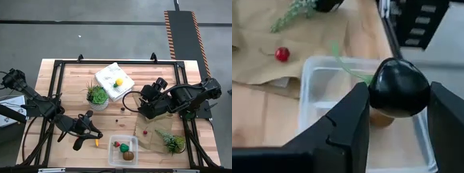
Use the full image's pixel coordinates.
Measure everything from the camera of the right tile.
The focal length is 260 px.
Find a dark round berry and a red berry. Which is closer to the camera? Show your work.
Dark round berry: at (399, 88), depth ≈ 10.0 cm
Red berry: at (282, 55), depth ≈ 42.3 cm
Comparison: 10.0 < 42.3
Closer to the camera: dark round berry
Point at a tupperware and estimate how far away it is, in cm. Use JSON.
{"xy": [397, 147], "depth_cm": 37.5}
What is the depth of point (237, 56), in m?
0.41
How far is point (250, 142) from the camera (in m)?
0.33
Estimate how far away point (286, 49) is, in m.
0.43
